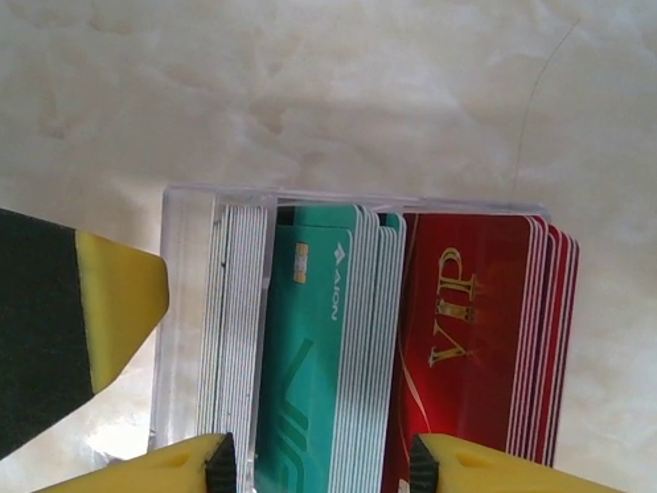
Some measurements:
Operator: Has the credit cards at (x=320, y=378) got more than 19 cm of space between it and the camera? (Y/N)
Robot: N.
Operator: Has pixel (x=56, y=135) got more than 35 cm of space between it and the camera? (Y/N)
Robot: N.
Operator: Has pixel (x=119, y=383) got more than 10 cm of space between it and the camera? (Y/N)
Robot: Y.
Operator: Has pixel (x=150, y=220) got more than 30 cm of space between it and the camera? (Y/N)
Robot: N.
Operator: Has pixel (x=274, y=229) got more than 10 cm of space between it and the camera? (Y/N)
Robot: Y.
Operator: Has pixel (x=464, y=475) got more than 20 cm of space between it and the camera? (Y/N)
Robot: N.
